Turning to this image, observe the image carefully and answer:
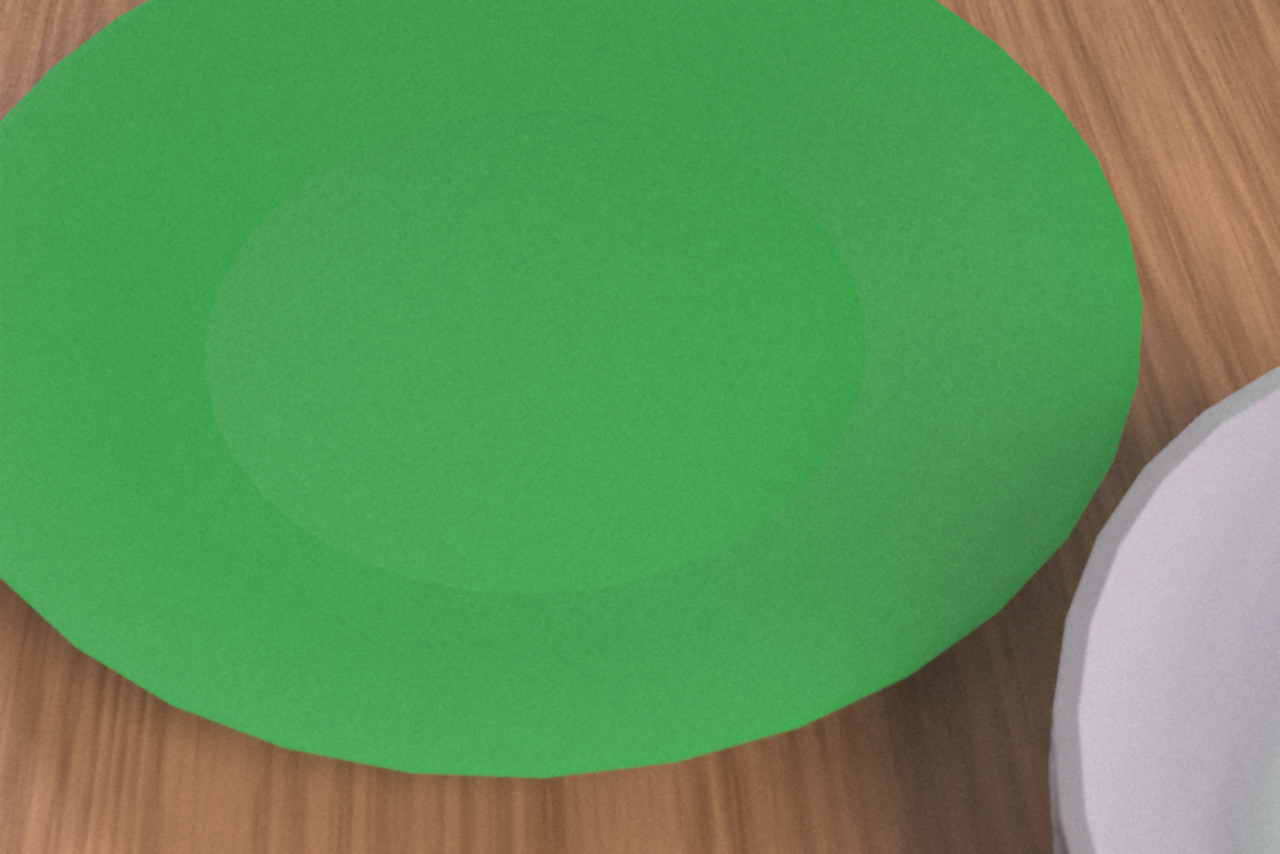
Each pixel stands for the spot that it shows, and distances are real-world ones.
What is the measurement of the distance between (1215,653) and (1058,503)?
3.4 centimetres

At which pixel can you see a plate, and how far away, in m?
(545, 364), 0.335 m

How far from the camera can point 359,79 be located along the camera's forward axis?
0.379 meters

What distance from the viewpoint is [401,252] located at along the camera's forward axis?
0.354m

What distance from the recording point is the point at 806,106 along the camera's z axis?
0.373 meters

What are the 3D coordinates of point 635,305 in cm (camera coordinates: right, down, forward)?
(-0.1, -2.3, 34.5)

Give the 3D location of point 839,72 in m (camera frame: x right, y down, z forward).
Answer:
(0.040, -0.071, 0.373)

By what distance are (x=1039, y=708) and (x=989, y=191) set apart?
0.104 metres

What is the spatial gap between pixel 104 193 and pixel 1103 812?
0.702 ft

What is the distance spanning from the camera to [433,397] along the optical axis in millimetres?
330

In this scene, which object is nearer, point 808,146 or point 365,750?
point 365,750

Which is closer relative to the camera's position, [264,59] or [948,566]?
[948,566]

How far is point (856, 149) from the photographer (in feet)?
1.200

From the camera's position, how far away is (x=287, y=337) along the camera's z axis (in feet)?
1.113

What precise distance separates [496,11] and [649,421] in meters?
0.110

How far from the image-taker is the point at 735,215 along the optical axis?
0.361 meters

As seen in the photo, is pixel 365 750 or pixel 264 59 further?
pixel 264 59

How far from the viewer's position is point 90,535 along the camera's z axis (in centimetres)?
29.3
